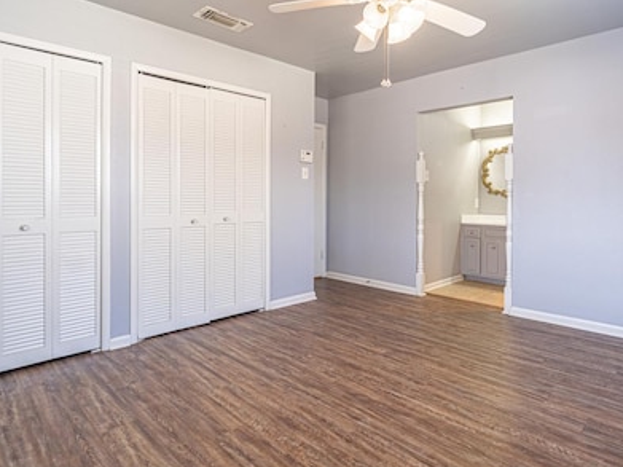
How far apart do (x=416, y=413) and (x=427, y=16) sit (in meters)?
2.14

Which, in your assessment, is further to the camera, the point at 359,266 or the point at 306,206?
the point at 359,266

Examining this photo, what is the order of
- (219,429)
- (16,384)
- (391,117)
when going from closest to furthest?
(219,429) < (16,384) < (391,117)

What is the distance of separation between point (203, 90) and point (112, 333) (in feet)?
6.89

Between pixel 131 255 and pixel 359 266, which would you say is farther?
pixel 359 266

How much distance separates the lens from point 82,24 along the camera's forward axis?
2.87 meters

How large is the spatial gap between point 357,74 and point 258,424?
3703 mm

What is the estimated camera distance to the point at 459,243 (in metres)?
5.48

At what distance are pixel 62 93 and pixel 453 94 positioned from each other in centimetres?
357

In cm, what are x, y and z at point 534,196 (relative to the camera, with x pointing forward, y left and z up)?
(371, -212, 36)

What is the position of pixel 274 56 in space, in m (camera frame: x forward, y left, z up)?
(3.91, 0.34, 1.75)

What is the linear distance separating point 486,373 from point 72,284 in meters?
2.90

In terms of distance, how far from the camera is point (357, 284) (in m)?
5.39

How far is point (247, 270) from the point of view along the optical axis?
3.99 meters

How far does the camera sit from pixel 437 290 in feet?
16.4

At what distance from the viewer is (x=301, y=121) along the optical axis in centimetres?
436

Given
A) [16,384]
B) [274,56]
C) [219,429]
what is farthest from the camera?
[274,56]

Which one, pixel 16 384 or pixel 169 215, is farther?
pixel 169 215

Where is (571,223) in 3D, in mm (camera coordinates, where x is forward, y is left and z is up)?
(3505, -2327, 95)

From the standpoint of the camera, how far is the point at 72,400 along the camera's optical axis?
7.82 ft

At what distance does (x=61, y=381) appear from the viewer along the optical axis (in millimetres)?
2625

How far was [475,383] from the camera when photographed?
8.25ft

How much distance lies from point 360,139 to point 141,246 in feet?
10.2
